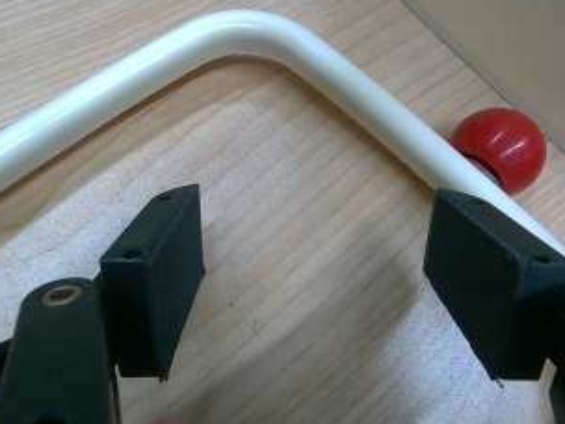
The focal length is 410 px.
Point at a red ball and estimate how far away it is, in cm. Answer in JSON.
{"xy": [497, 136], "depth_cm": 10.6}
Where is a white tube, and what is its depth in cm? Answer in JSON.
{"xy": [249, 32], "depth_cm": 11.4}
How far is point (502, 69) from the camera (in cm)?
13.2
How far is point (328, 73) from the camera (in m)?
0.111
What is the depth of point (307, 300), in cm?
10.6
